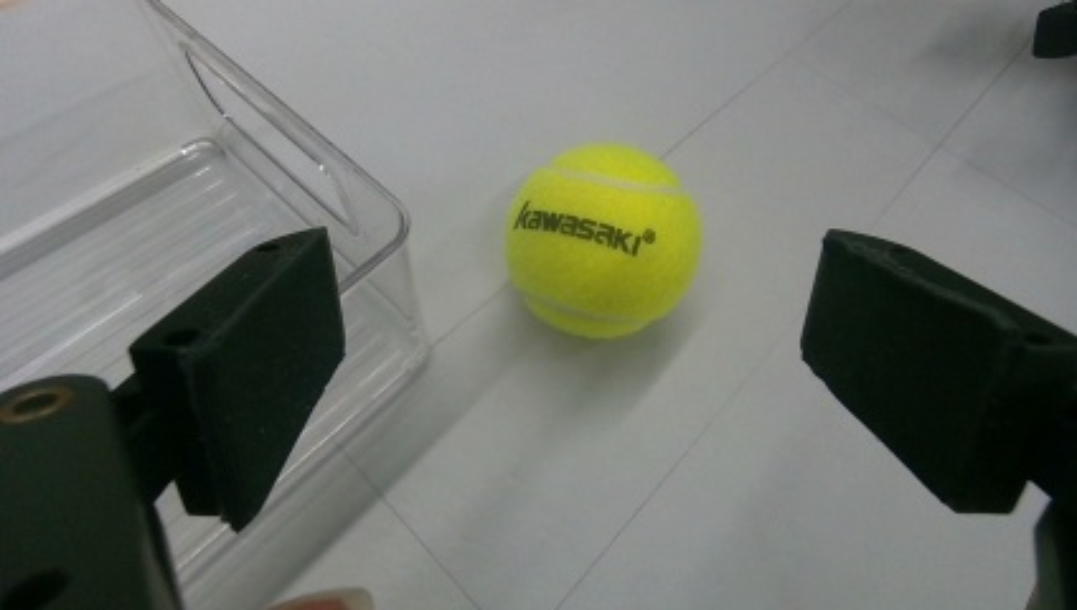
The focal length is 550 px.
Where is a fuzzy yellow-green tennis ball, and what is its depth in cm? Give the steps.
Pixel: (603, 240)
Edge pixels: (506, 241), (699, 241)
Size in the image = 699 - 506 = 193 px
Real size ≈ 6.2 cm
Distance from the camera = focal length * real size / size in the image = 550 * 6.2 / 193 = 17.7 cm
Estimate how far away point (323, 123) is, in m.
0.253
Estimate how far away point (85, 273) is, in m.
0.208
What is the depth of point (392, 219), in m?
0.143
